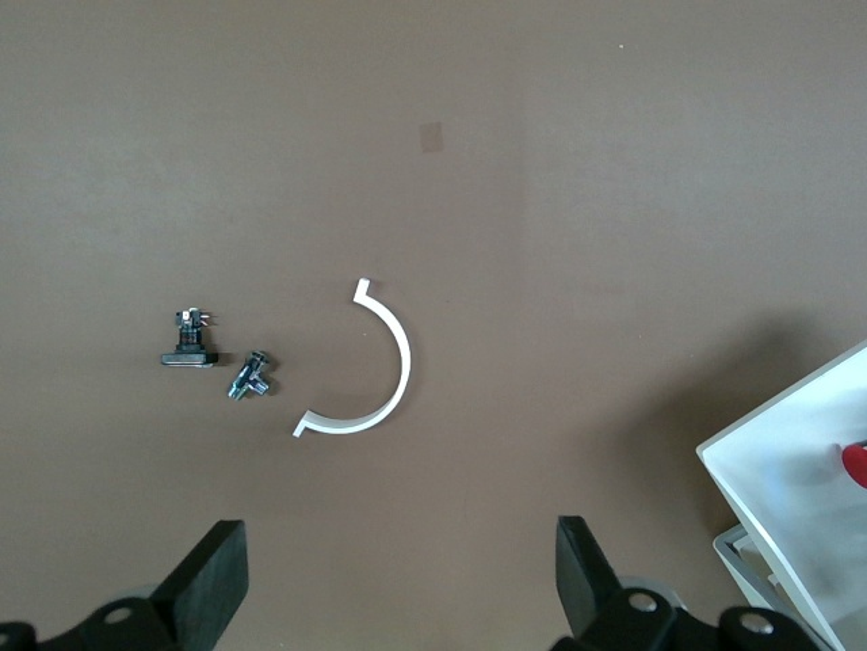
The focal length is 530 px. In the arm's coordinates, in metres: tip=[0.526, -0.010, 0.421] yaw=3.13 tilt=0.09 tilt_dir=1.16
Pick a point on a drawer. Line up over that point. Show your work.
Drawer: at (799, 475)
Going straight down, the gripper lands at: (441, 322)
Error right in the image ≈ 0.310 m
Error up in the image ≈ -0.114 m
Image right, in the arm's axes = (cos(yaw), sin(yaw)) = (cos(3.13), sin(3.13)) = (-1.000, 0.012)
Image up, in the arm's axes = (-sin(yaw), cos(yaw)) = (-0.012, -1.000)
Move = error right * image right + error up * image up = 0.310 * (-1.000, 0.012) + (-0.114) * (-0.012, -1.000) = (-0.309, 0.118) m
Target = tip + move = (0.526, -0.010) + (-0.309, 0.118) = (0.217, 0.108) m
Distance to move = sqrt((-0.309)^2 + 0.118^2) = 0.331 m
Already lined up (within 0.02 m)? 0.331 >= 0.02, so no
